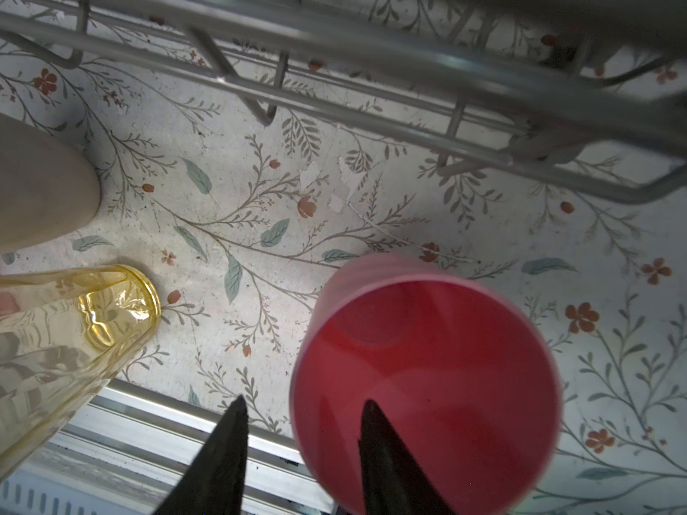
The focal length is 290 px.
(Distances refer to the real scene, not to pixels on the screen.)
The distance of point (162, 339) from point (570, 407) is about 27.3 cm.
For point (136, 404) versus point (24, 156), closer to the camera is point (24, 156).
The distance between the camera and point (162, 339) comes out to 19.0 cm.
